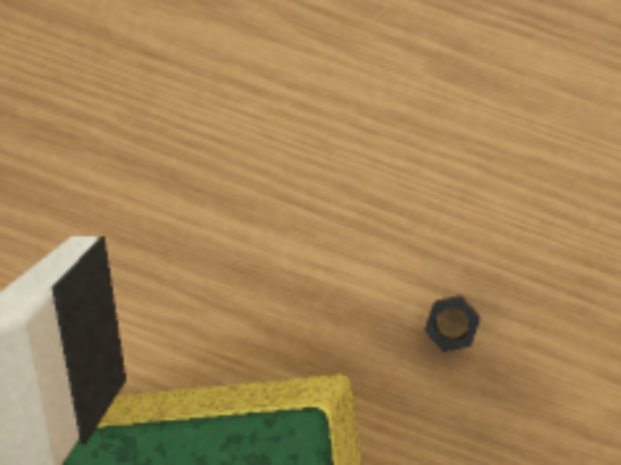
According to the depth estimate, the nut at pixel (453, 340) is 0.203 m from the camera.
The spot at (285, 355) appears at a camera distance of 0.218 m.
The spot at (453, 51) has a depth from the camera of 0.204 m.
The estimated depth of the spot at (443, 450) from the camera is 0.210 m.
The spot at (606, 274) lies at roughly 0.198 m from the camera.
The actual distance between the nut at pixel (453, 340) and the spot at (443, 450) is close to 0.031 m.
